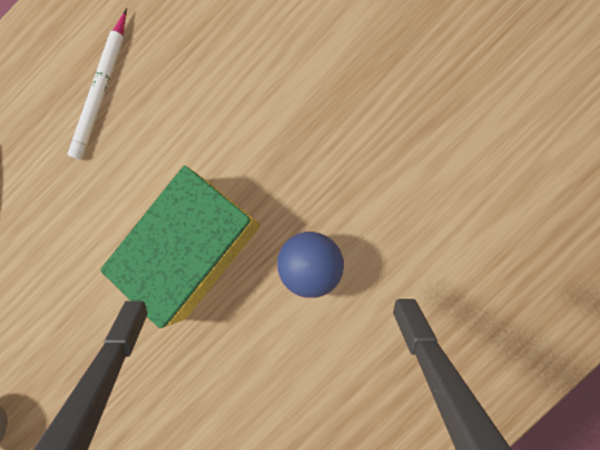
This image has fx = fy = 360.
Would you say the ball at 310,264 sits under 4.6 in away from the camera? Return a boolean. false
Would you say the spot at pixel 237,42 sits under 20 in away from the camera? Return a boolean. true
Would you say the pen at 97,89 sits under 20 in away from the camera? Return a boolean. true
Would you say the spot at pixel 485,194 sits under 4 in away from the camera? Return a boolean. false
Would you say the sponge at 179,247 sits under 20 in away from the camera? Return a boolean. true
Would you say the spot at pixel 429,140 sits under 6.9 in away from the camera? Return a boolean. false
